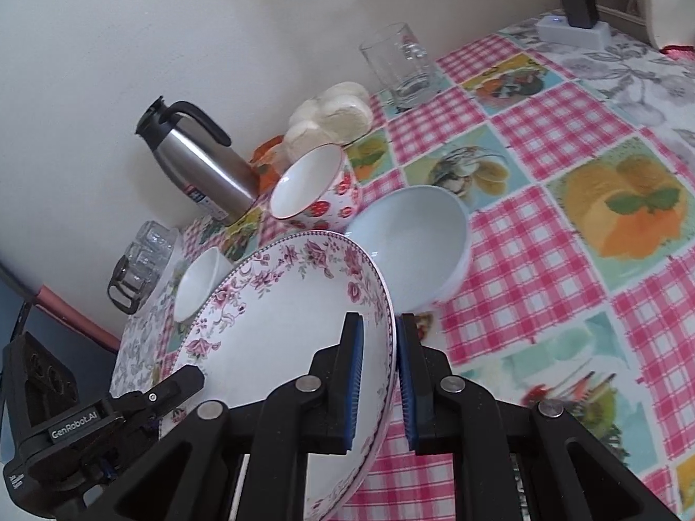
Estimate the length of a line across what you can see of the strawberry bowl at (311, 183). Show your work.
True size ≈ 9.2 cm
Opposite edges: (290, 224), (350, 164)
Apparent size = √((350 - 290)² + (224 - 164)²) = 85 px
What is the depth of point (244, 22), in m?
0.462
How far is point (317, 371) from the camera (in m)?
0.089
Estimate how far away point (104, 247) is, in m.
0.807
